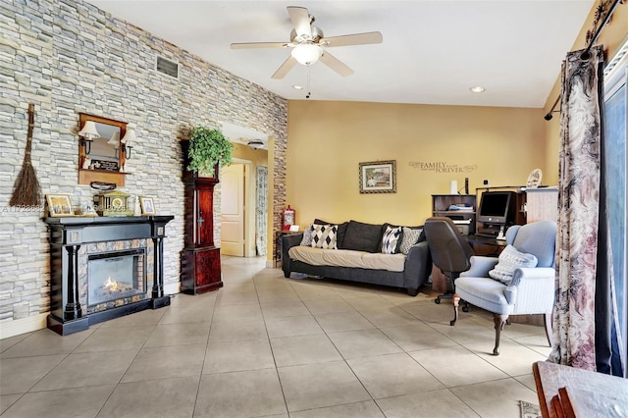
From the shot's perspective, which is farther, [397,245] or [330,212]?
[330,212]

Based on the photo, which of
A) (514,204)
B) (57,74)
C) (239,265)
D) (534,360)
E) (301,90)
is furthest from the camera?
(239,265)

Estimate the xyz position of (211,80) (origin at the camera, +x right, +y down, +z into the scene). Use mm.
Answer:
(-1516, -1893, 4906)

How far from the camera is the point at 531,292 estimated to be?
278 centimetres

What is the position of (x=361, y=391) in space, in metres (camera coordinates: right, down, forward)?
(0.30, 1.16, 2.10)

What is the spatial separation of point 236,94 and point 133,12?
6.44 feet

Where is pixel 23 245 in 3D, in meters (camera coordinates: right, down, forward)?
(-2.63, 0.33, 3.00)

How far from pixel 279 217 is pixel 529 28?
4639 mm

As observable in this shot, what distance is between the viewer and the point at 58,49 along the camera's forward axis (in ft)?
10.6

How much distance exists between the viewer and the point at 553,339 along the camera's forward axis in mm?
2244

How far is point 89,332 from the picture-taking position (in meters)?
3.08

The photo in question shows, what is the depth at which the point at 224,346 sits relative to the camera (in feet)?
9.10

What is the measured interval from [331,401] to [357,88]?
4350mm

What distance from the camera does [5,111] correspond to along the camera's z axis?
2.90m

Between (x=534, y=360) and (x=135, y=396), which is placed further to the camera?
(x=534, y=360)

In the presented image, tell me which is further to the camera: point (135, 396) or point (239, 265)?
point (239, 265)

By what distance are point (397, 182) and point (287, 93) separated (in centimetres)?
253

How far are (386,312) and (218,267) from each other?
2.42m

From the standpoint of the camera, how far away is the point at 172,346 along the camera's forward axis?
2771 mm

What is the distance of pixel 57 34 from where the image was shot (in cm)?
322

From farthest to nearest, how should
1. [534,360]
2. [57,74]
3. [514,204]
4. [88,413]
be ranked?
[514,204] > [57,74] > [534,360] > [88,413]

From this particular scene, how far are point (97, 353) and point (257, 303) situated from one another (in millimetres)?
1748

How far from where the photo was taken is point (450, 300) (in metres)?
4.18
